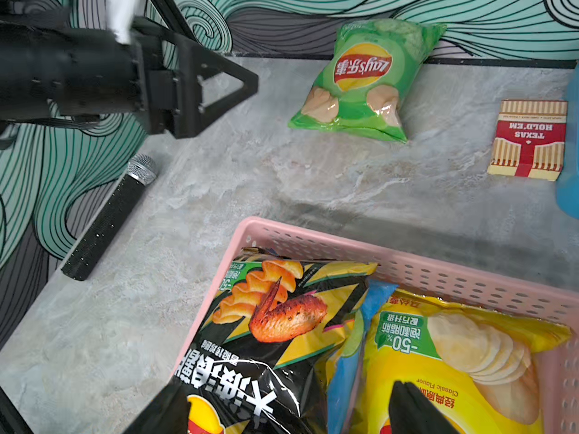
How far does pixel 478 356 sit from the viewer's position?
0.802 ft

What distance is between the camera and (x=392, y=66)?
1.373 feet

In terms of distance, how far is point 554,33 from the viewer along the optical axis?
16.76 inches

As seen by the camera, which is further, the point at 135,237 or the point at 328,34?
the point at 328,34

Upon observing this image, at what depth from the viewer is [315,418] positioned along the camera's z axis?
0.716 ft

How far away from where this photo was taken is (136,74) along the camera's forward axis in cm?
22.0

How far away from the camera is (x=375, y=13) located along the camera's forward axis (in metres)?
0.504

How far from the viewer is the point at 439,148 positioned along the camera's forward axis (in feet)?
1.330

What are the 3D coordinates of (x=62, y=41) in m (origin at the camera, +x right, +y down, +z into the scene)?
(-0.147, -0.106, 0.198)

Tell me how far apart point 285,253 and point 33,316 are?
0.463 meters

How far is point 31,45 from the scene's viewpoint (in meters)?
0.190

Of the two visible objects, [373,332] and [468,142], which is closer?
[373,332]

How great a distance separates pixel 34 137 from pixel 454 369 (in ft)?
2.227

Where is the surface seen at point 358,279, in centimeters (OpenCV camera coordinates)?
(5.9, 5.0, 26.1)

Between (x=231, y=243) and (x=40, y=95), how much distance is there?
215 millimetres

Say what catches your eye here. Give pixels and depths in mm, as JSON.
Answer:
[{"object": "blue bag", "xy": [342, 382], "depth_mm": 266}]

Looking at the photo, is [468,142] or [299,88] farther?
[299,88]

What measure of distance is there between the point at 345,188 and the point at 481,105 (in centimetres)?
20.3
